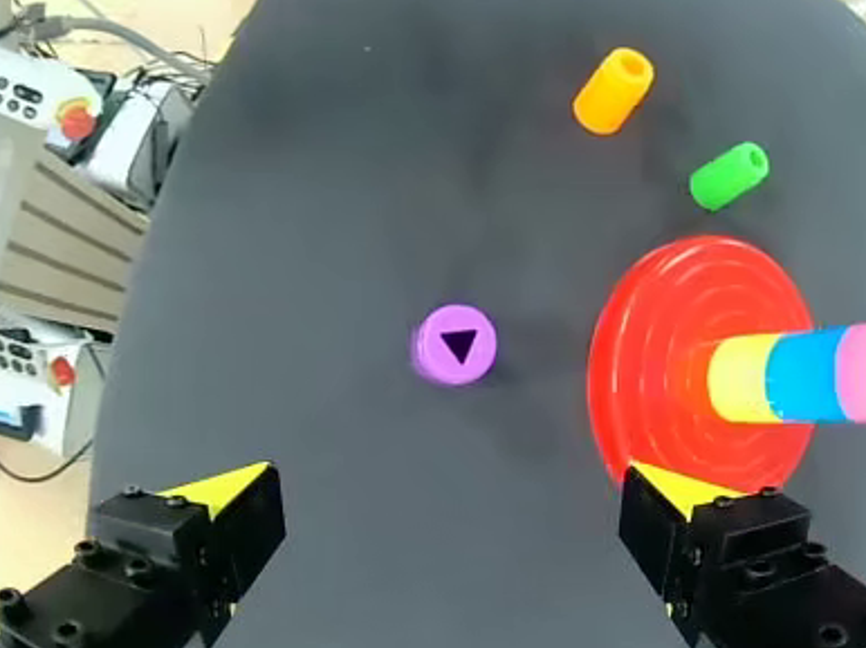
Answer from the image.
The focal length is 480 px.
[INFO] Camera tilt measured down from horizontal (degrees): 82
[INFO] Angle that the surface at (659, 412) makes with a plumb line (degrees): 88
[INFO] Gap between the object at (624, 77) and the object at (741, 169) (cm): 5.8
